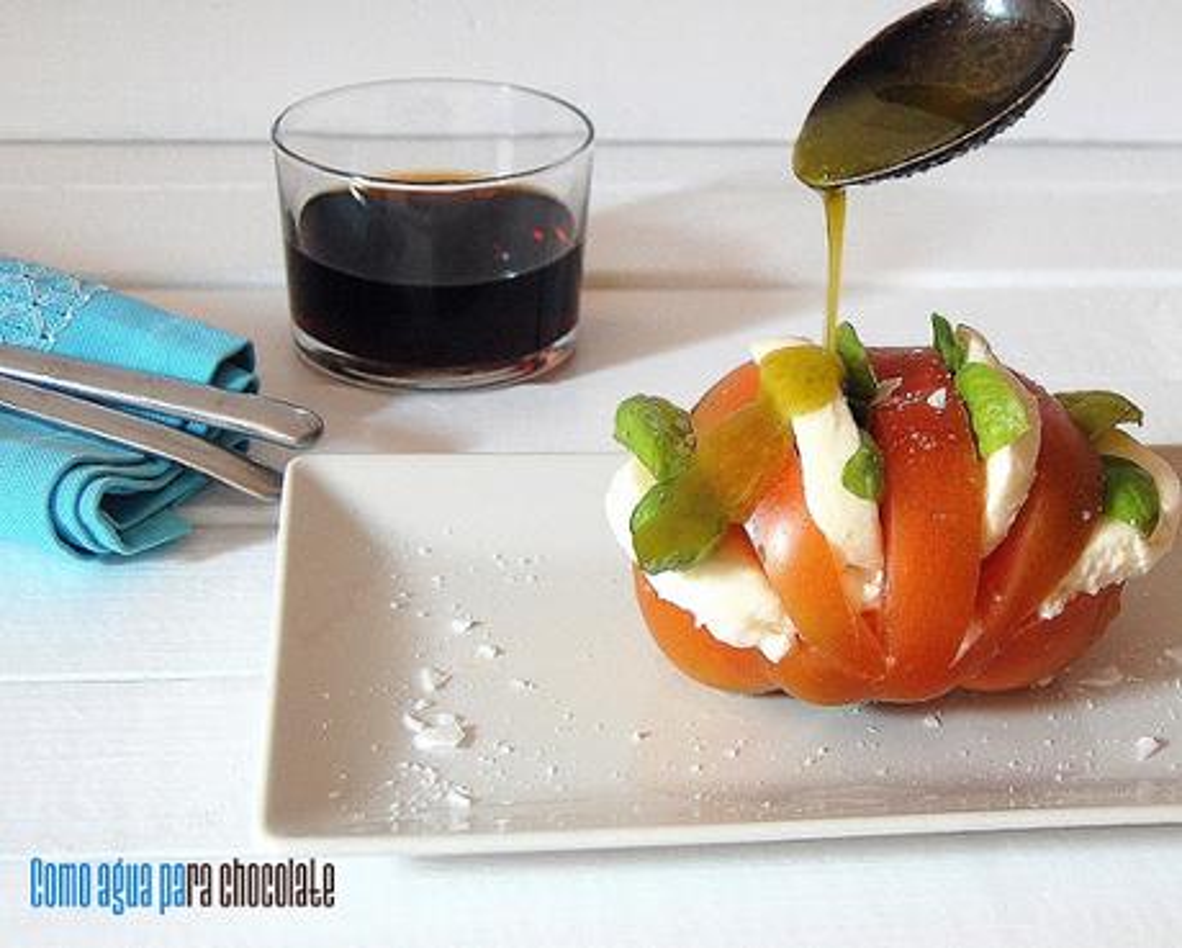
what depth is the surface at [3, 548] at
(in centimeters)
Estimated at 66.4 cm.

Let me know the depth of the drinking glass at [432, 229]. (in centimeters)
Depth: 72.2 cm.

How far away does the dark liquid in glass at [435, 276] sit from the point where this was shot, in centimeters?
Close to 72.0 cm.

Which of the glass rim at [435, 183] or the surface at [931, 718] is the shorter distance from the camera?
The surface at [931, 718] sits closer.

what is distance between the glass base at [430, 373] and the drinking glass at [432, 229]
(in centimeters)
~3.9 cm

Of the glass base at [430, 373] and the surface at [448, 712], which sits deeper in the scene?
That would be the glass base at [430, 373].

